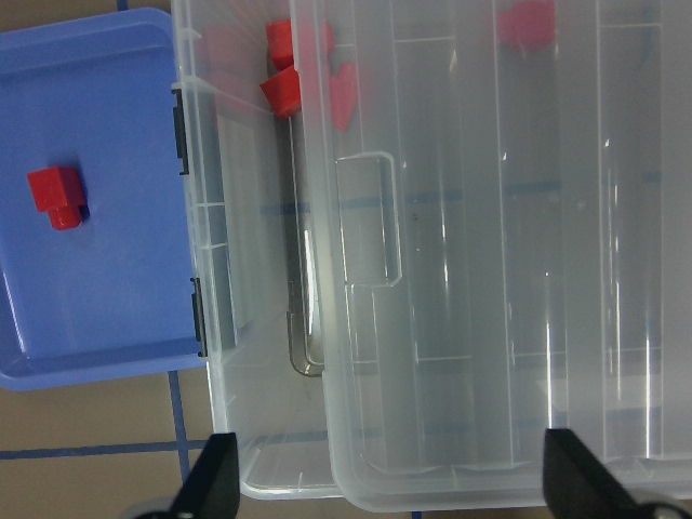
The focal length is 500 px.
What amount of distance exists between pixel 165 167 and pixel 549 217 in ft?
1.203

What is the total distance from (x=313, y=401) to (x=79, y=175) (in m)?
0.318

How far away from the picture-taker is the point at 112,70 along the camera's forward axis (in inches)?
18.56

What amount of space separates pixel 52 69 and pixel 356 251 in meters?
0.335

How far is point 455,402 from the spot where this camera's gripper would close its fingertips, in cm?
35.6

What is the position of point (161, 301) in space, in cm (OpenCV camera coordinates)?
(-18.6, 3.9, 49.9)

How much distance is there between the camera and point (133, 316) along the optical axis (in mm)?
503

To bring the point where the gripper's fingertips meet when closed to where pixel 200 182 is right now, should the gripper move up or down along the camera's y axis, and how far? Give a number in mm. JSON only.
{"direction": "up", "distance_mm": 107}

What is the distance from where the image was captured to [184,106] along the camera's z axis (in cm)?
30.5

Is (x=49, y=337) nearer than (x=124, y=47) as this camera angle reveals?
No

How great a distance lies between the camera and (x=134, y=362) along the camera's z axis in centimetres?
48.3

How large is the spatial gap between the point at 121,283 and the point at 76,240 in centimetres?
6.1

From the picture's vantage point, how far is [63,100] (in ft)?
1.566

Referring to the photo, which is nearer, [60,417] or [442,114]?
[442,114]

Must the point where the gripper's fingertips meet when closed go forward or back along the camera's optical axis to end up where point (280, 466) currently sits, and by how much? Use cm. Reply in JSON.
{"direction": "forward", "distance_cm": 21.2}

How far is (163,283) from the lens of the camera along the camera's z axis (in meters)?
0.497

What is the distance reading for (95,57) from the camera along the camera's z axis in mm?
469

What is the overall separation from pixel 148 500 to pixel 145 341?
175mm

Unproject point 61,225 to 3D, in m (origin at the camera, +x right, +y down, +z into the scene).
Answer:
(-0.270, -0.034, 0.471)

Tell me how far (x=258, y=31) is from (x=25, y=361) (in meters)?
0.398

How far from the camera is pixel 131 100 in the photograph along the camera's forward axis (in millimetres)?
475

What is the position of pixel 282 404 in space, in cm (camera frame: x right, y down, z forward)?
(-6.1, 13.2, 46.3)

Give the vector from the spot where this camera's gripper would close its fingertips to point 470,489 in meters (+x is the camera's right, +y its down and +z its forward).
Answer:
(0.067, 0.090, 0.164)

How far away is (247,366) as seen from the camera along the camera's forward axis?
369 millimetres
